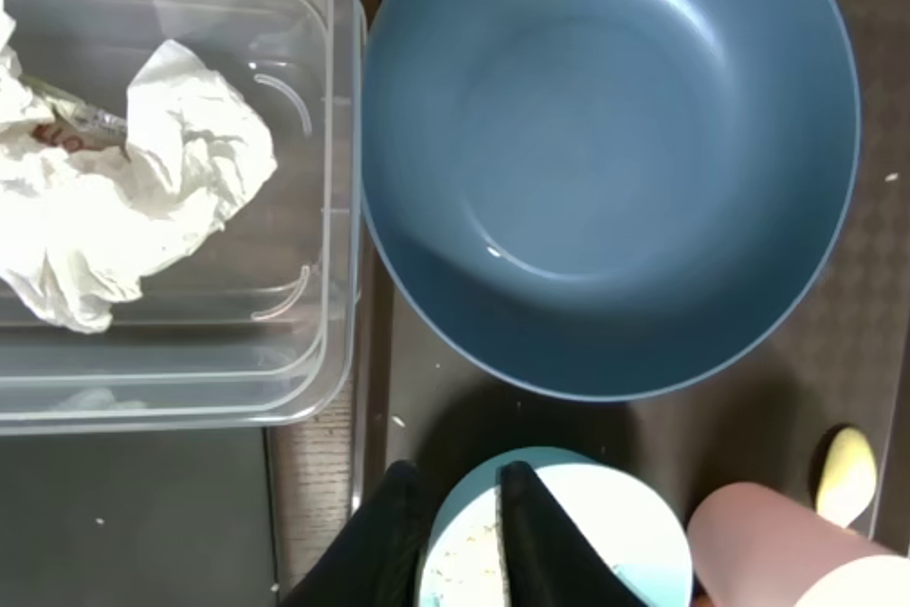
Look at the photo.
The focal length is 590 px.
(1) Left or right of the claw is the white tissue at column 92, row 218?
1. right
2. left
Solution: 2
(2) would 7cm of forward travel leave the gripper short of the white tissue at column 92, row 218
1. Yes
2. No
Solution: 1
